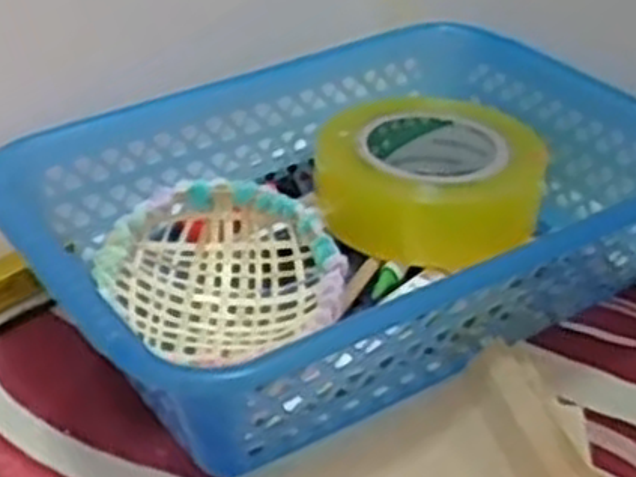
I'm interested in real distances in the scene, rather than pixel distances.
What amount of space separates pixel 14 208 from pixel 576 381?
0.918ft

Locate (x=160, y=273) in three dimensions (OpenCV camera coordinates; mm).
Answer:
(-82, 18, 562)

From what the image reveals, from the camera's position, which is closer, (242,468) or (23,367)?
(242,468)

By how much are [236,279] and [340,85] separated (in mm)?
151

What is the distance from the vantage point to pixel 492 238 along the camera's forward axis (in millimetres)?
589

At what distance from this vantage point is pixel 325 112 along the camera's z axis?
65.2 centimetres

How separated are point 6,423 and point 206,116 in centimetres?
20.3

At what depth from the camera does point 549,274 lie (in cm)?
50.3

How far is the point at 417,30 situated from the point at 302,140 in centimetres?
9.8

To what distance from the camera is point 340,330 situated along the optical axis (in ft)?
1.468

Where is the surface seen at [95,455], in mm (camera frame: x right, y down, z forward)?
(-101, 98, 495)

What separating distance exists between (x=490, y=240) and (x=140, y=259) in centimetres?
18.9

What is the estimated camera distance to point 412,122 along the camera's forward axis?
64.3cm

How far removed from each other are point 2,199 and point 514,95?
30.9cm

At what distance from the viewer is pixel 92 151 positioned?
0.584m

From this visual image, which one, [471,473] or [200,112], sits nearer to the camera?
[471,473]

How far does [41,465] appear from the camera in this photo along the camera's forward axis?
19.36 inches

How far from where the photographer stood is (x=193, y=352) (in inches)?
20.80

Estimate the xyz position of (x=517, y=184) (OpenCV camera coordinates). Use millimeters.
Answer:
(109, -29, 583)

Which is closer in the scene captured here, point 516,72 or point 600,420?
point 600,420

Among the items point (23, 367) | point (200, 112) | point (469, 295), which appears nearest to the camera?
point (469, 295)

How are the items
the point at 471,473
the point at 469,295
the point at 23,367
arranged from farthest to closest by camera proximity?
the point at 23,367 > the point at 469,295 > the point at 471,473

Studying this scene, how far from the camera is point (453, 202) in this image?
0.578 m
